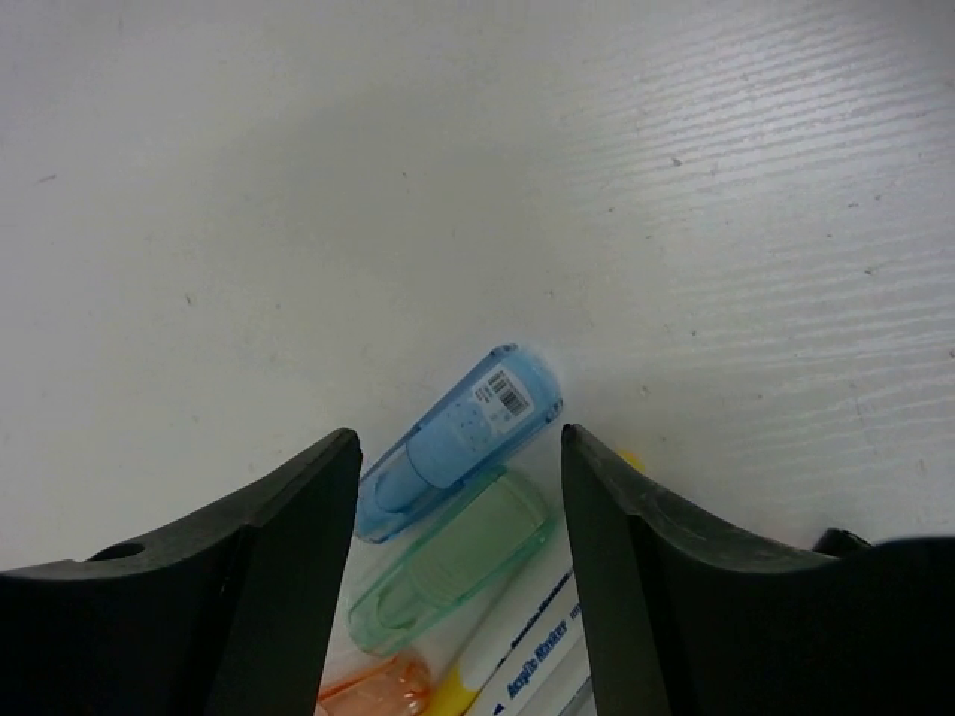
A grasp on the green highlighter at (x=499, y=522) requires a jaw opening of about 1.0 in.
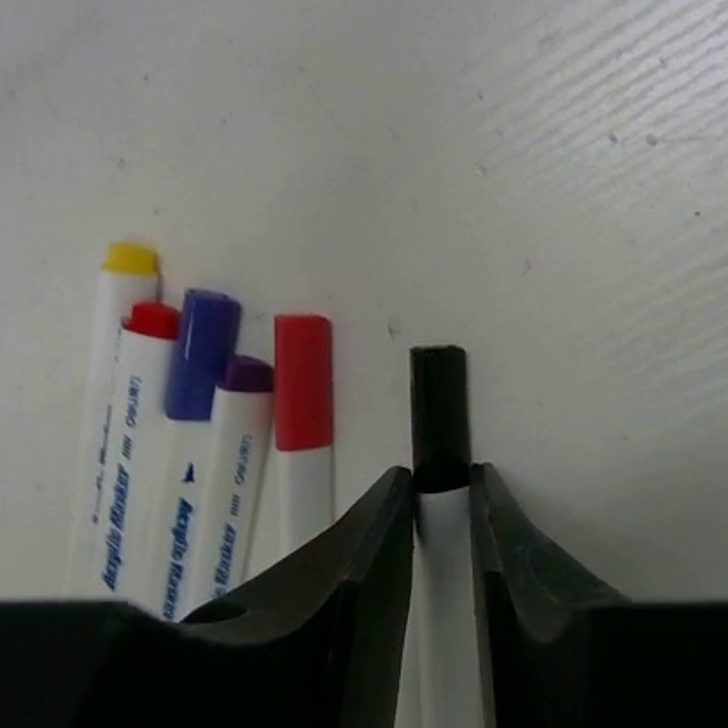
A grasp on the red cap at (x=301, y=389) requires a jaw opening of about 0.5 in.
